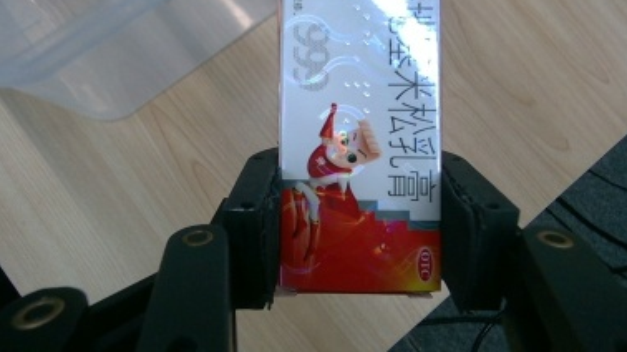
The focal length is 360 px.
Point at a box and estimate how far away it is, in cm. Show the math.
Position in the image: (359, 2)
Opposite edges: (281, 122), (438, 122)
Size in the image = 438 - 281 = 157 px
Actual size ≈ 3.9 cm
Depth = focal length · actual size / size in the image = 360 · 3.9 / 157 = 8.9 cm
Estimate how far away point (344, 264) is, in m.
0.087
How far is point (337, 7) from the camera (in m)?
0.092
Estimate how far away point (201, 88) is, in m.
0.252
